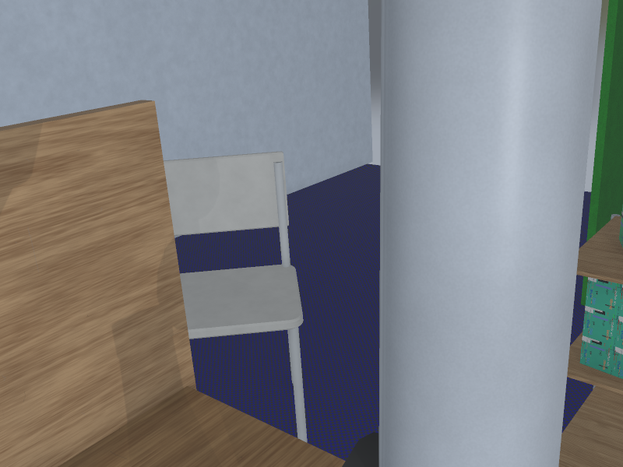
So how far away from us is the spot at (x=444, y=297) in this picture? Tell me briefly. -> Looks like 7.1 inches.
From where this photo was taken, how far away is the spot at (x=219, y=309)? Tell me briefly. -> The depth is 74.5 inches.
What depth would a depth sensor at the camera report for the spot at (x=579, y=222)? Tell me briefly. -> It's roughly 7.2 inches from the lens.
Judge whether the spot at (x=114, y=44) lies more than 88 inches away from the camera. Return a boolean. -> true
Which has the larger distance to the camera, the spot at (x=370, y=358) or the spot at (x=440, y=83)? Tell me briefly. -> The spot at (x=370, y=358) sits farther back.
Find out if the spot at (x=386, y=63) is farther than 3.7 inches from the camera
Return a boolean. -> true
